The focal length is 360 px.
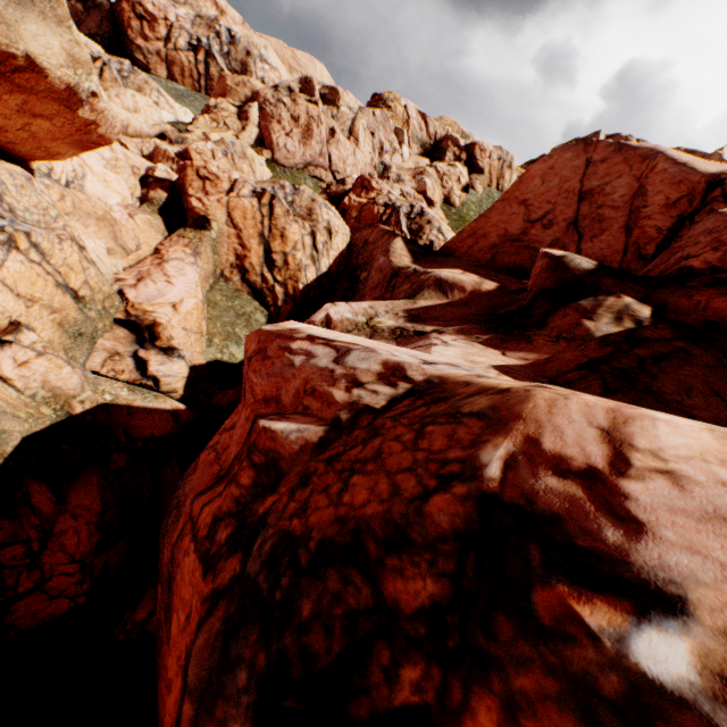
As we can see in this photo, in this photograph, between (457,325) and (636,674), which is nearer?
(636,674)

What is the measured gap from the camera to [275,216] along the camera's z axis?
24.0 meters

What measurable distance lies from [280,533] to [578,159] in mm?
29757

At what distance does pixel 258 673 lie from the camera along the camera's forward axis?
4004mm

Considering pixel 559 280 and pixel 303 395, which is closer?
pixel 303 395

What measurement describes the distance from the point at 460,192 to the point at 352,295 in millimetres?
33622

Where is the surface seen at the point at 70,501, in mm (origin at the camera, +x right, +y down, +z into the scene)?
(-8688, 4099, 10797)

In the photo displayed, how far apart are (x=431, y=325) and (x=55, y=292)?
46.5 feet

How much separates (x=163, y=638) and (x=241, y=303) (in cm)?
1775

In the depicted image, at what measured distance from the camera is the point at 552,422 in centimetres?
437

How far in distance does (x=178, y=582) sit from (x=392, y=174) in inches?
1848

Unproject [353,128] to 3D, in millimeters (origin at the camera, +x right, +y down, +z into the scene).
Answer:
(-1057, -25671, 39781)

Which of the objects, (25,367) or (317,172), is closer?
(25,367)

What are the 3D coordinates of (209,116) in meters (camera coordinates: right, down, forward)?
(-13.97, -22.43, 33.00)

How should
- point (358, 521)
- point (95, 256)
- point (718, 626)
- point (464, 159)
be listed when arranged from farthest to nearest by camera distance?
1. point (464, 159)
2. point (95, 256)
3. point (358, 521)
4. point (718, 626)

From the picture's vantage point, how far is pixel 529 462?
3.97 meters

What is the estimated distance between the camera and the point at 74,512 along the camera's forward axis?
34.7 feet

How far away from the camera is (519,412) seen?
4527 millimetres

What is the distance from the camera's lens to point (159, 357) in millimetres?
16234

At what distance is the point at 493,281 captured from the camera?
18.7 metres

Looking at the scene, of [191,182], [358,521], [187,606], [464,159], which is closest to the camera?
[358,521]

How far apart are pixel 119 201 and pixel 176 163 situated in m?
7.95

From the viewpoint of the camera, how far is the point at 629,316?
11.3 metres
